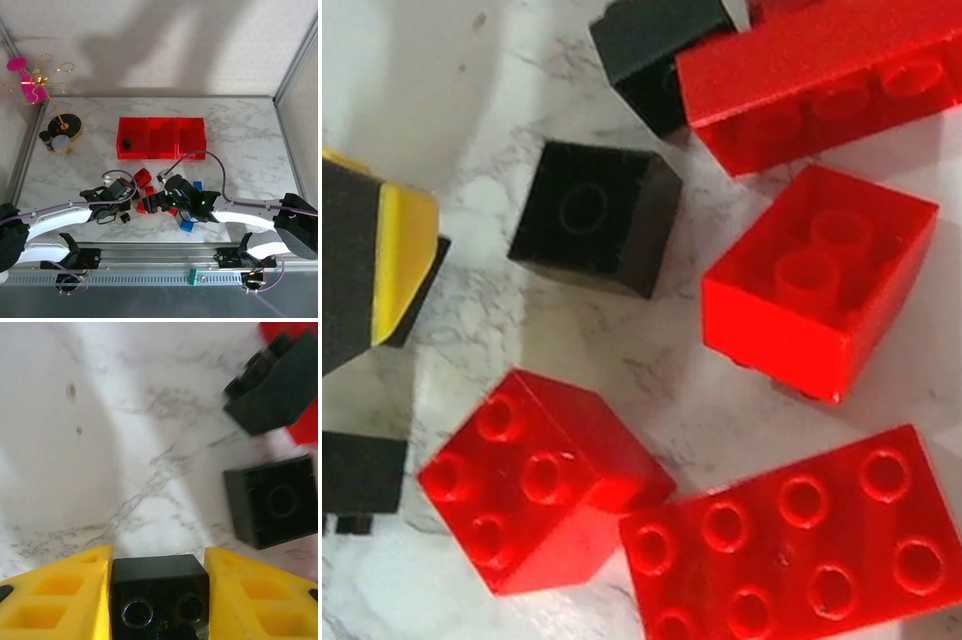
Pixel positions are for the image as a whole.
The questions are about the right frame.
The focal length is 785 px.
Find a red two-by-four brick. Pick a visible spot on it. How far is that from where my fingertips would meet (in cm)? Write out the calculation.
Where the fingertips would meet: at (666, 547), depth: about 9.3 cm
Red two-by-four brick: at (802, 553), depth: about 14.5 cm
Forward = object depth - fingertip depth = 14.5 - 9.3 = 5.2 cm
Right of the fingertips: about 2.5 cm
Down from the fingertips: about 2.1 cm
Straight-line distance = sqrt(forward^2 + right^2 + down^2) = sqrt(5.2^2 + 2.5^2 + 2.1^2) = 6.1 cm
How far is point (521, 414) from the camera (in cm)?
15.3
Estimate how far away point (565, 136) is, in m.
0.222
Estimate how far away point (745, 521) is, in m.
0.147
